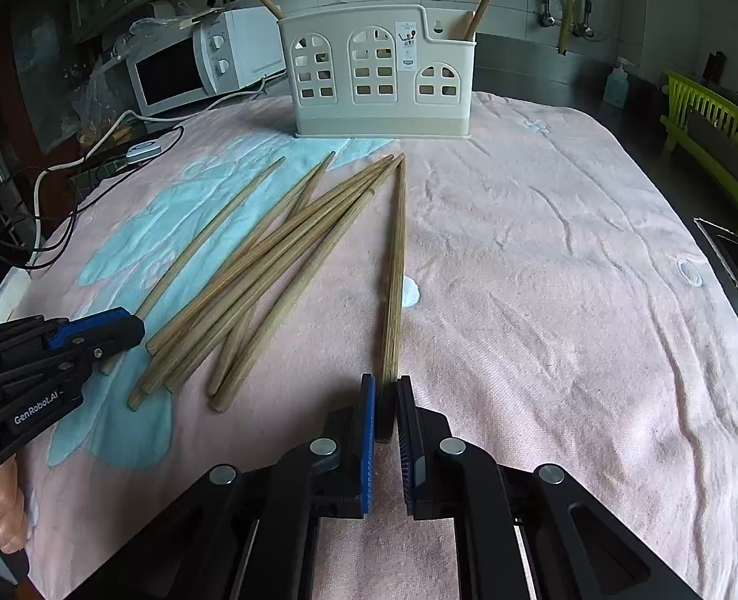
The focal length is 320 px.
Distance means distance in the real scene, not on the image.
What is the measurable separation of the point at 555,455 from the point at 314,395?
105 millimetres

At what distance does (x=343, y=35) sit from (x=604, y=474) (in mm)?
372

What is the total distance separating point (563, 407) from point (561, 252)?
105 mm

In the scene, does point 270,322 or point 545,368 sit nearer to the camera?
point 545,368

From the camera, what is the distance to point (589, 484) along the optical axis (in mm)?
92

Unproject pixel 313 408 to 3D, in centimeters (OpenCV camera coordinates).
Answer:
(-2.4, 4.6, 13.0)

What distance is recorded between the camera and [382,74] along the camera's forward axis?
0.846ft

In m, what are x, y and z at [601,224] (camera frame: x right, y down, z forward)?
(0.175, -0.059, 0.194)

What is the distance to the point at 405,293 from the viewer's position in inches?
6.56

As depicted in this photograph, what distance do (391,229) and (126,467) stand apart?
8.14 inches

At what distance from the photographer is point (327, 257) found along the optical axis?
0.624ft

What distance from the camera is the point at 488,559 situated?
3.8 cm

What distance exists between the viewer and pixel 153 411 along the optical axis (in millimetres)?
131

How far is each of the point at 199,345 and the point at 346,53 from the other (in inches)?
11.21

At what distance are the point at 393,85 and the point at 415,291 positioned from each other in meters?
0.23

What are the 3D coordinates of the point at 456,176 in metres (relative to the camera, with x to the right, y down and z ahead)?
(0.070, -0.100, 0.242)

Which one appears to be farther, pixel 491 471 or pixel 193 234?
pixel 193 234

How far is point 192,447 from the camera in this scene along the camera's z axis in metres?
0.12

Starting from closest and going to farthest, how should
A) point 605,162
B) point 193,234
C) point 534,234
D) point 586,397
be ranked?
point 586,397 < point 534,234 < point 193,234 < point 605,162

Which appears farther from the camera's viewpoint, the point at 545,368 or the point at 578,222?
the point at 578,222

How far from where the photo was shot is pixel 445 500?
0.195 ft

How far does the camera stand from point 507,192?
0.22 meters

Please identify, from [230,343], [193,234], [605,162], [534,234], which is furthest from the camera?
[605,162]
